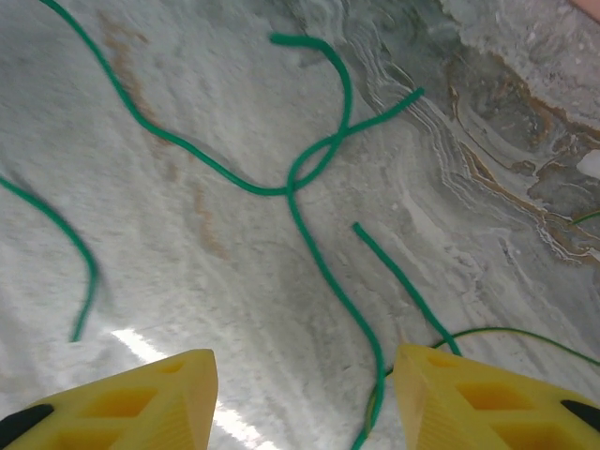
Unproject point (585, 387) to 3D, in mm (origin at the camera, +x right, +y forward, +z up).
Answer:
(111, 142, -63)

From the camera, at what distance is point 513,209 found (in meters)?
0.150

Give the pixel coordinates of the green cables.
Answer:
[314,247]

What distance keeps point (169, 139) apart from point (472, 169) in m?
0.128

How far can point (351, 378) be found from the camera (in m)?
0.145

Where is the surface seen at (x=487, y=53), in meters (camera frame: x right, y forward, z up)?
(0.080, 0.157, 0.074)

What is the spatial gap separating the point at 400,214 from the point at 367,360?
61 mm

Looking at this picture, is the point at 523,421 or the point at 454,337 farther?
the point at 454,337

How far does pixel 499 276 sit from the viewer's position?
147 mm

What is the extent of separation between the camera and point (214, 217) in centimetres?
15.3

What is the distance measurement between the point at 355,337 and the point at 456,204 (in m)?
0.068

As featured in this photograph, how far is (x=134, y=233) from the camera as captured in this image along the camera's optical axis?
153 mm

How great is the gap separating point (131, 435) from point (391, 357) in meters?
0.110

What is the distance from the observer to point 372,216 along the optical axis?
151 mm

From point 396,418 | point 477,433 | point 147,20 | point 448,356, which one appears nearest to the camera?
point 477,433

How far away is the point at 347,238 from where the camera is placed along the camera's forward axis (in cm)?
15.1

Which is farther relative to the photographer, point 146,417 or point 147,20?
point 147,20

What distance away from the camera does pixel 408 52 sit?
15.8 centimetres
